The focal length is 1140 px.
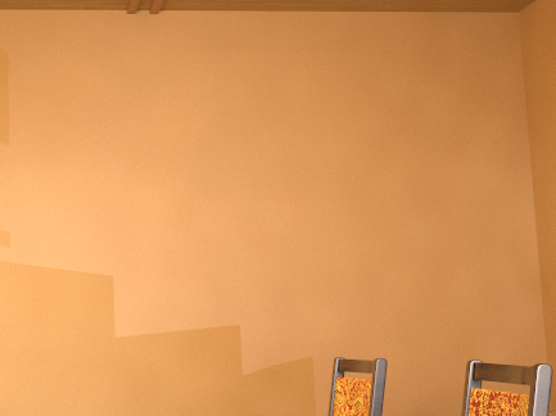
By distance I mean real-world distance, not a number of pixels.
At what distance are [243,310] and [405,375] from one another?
1050mm

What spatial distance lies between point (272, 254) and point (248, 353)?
59 cm

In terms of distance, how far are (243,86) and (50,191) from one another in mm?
1247

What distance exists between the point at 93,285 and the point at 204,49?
149cm

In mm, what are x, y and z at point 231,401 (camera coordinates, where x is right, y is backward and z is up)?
(-264, -6468, -1100)

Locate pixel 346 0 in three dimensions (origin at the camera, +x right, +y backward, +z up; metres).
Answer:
(0.40, -6.67, 1.19)

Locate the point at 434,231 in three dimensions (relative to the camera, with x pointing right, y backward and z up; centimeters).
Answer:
(95, -685, -14)

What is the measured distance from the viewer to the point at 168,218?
652 centimetres

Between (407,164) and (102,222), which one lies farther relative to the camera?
(407,164)

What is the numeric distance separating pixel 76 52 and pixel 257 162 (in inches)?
45.7

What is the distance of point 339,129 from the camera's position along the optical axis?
6798 millimetres

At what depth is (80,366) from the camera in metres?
6.31

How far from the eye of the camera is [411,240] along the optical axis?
22.4 feet

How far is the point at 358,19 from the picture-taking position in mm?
6905

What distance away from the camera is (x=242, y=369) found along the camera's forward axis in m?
6.50

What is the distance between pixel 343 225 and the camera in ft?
22.1

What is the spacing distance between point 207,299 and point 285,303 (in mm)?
454

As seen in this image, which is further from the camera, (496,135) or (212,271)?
(496,135)

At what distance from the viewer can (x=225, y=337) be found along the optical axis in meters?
6.51

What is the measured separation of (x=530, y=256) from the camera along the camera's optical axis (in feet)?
22.9

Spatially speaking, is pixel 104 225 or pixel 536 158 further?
pixel 536 158
